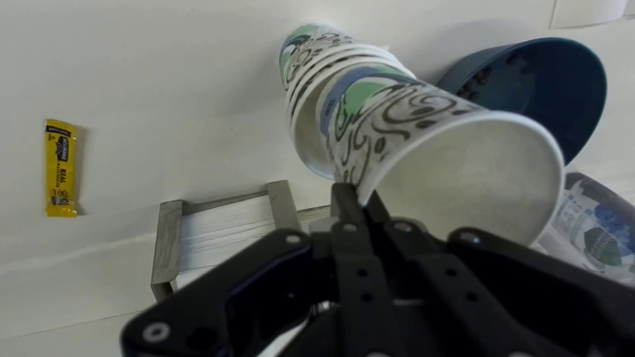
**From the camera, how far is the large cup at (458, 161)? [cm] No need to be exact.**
19 centimetres

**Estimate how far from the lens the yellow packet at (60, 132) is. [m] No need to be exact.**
0.37 metres

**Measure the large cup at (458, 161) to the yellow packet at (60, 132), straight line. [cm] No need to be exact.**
34 centimetres

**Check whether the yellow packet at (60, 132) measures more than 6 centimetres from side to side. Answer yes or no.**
No

